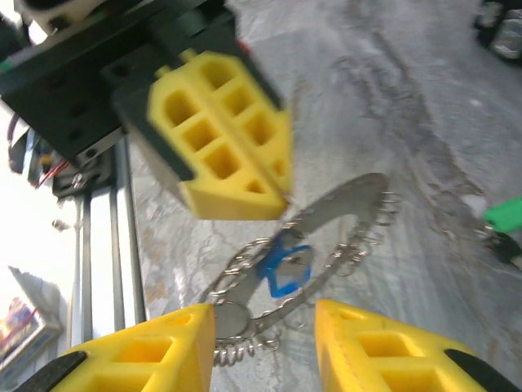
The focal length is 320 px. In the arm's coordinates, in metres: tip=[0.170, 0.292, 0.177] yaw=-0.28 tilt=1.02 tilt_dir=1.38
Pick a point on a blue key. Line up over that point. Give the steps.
Blue key: at (284, 267)
Going straight down, the gripper lands at: (298, 365)
Offset right in the image ≈ 0.003 m
Offset up in the image ≈ 0.028 m
Image right, in the arm's axes = (cos(yaw), sin(yaw)) = (cos(-0.28), sin(-0.28)) = (0.961, -0.276)
Image up, in the arm's axes = (-sin(yaw), cos(yaw)) = (0.276, 0.961)
Move = offset right * image right + offset up * image up = 0.003 * (0.961, -0.276) + 0.028 * (0.276, 0.961) = (0.011, 0.026) m
Target = tip + move = (0.170, 0.292) + (0.011, 0.026) = (0.181, 0.318) m
Length of the move = sqrt(0.011^2 + 0.026^2) = 0.028 m
Already lined up (within 0.02 m)? 0.028 >= 0.02, so no
